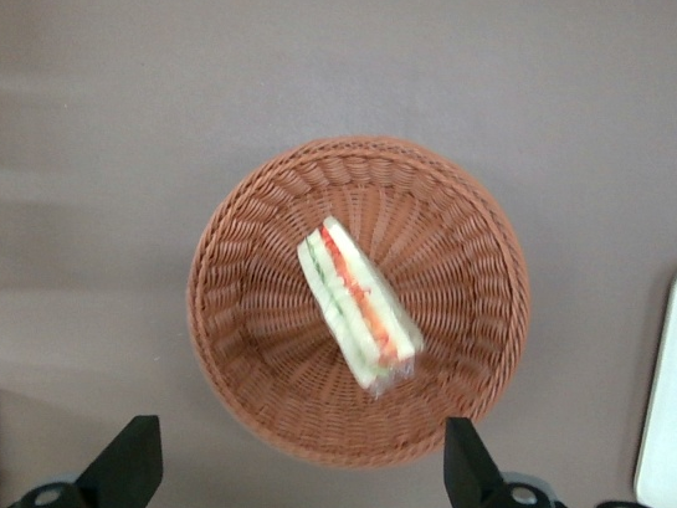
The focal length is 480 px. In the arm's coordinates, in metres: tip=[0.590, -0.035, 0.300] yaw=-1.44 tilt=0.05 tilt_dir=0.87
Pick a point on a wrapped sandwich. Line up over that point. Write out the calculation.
Wrapped sandwich: pixel (360, 304)
Spot straight below the gripper: (334, 300)
Offset right in the image ≈ 0.021 m
Offset up in the image ≈ -0.002 m
Image right, in the arm's axes = (cos(yaw), sin(yaw)) = (cos(-1.44), sin(-1.44)) = (0.130, -0.991)
Image up, in the arm's axes = (-sin(yaw), cos(yaw)) = (0.991, 0.130)
Move = offset right × image right + offset up × image up = 0.021 × (0.130, -0.991) + (-0.002) × (0.991, 0.130) = (0.001, -0.021) m
Goal = tip + move = (0.590, -0.035) + (0.001, -0.021) = (0.591, -0.056) m
Length of the move = √(0.001² + (-0.021)²) = 0.021 m
Lined up already (within 0.02 m)? 0.021 ≥ 0.02, so no
